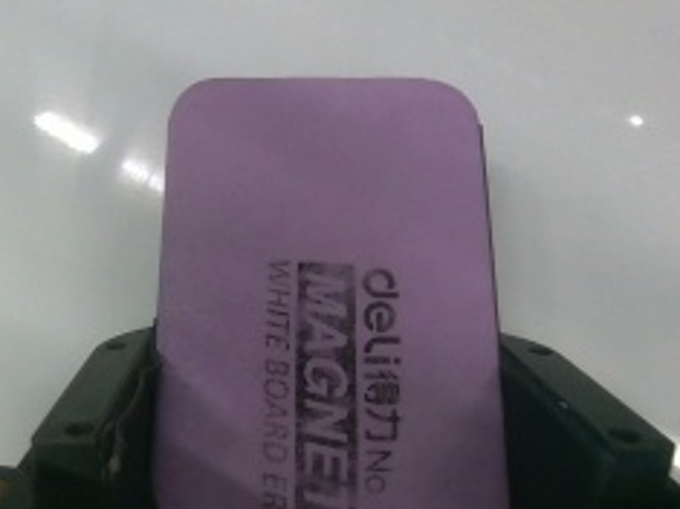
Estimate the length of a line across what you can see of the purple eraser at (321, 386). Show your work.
Actual size ≈ 4.5 cm
Edges: (160, 386), (499, 386)
Size in pixels = 499 - 160 = 339 px
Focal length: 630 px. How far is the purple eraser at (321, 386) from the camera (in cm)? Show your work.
Depth = focal length × actual size / size in pixels = 630 × 4.5 / 339 = 8.4 cm
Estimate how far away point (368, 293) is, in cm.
8.7
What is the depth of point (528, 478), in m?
0.079
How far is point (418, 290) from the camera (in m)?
0.087
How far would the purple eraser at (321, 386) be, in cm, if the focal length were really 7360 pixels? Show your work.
Depth = focal length × actual size / size in pixels = 7360 × 4.5 / 339 = 97.7 cm
